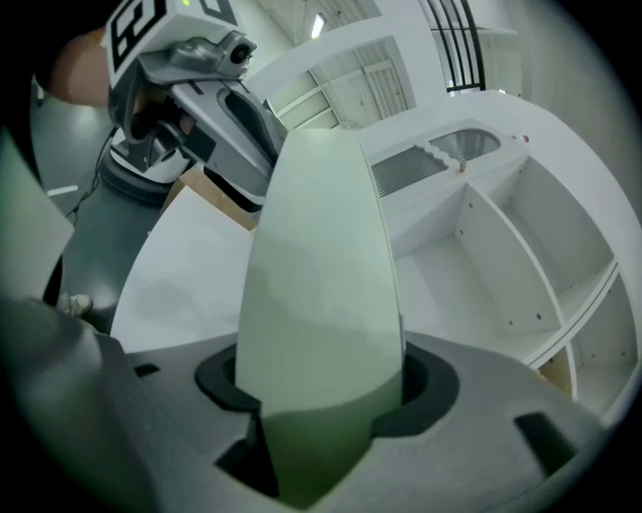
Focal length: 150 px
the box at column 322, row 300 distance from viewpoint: 2.2 inches.
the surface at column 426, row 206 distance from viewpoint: 13.4 inches.
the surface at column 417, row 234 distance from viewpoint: 17.1 inches.
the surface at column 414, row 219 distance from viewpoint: 14.8 inches.
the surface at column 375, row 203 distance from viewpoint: 3.0 inches.
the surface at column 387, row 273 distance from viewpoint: 2.4 inches.
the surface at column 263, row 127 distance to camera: 4.1 inches.
